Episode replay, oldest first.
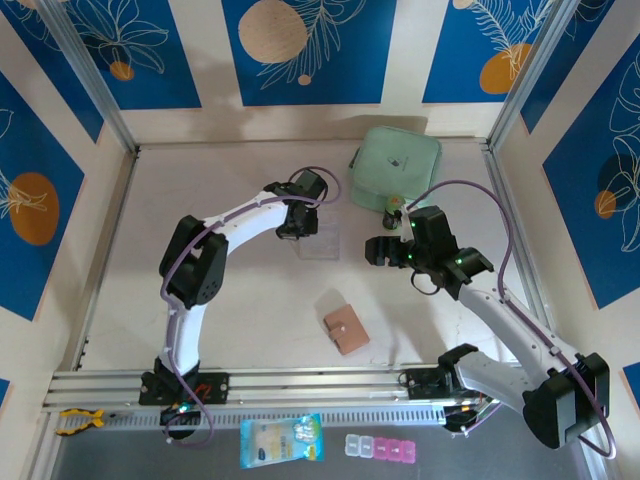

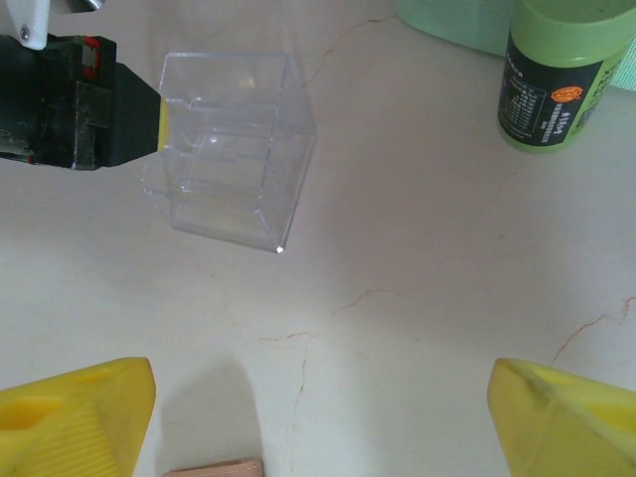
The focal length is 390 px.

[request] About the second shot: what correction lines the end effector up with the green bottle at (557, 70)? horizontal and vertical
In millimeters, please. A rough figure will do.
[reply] 102 millimetres right, 62 millimetres up
